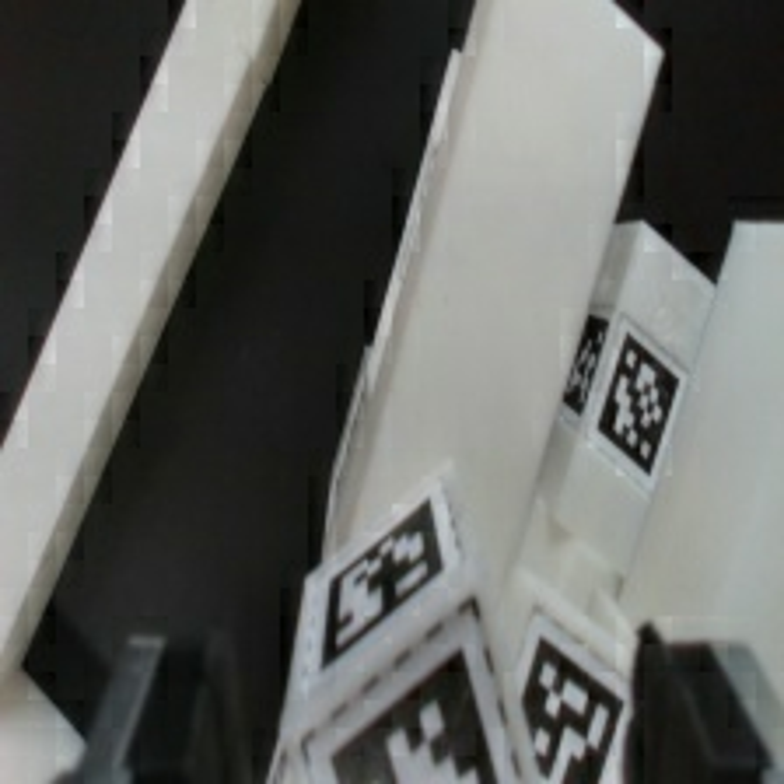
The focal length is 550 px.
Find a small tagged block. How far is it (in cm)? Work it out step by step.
Position in the image: (435, 715)
Edges: (318, 731), (496, 692)
Apparent span = √((496 - 318)² + (731 - 692)²) = 182 px
Actual span ≈ 2.5 cm
Distance = focal length · actual span / apparent span = 550 · 2.5 / 182 = 7.6 cm
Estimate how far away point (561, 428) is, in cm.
20.4
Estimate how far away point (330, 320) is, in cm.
20.2
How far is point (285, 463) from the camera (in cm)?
20.6
